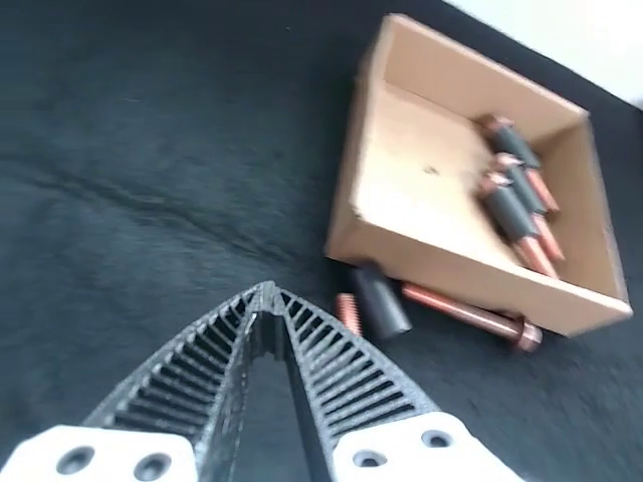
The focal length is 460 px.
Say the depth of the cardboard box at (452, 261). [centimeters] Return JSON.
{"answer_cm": 20.4}
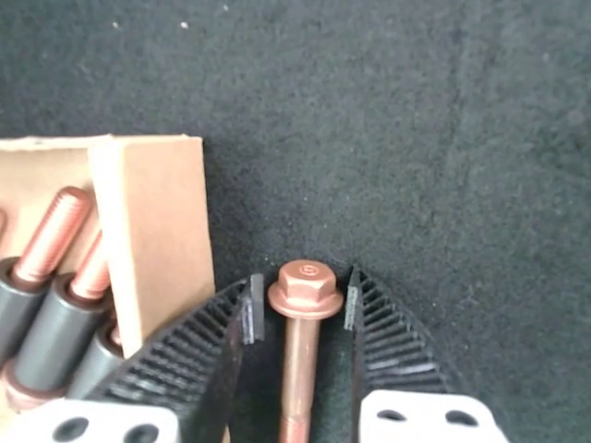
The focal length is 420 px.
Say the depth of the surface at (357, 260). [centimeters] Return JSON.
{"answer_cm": 14.1}
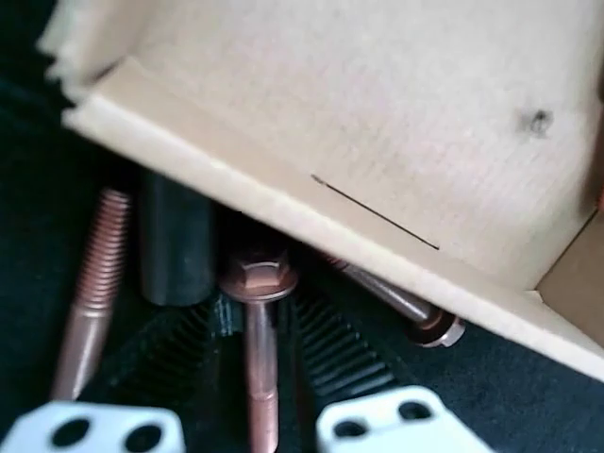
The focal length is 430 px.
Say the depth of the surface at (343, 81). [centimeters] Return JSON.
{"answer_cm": 10.2}
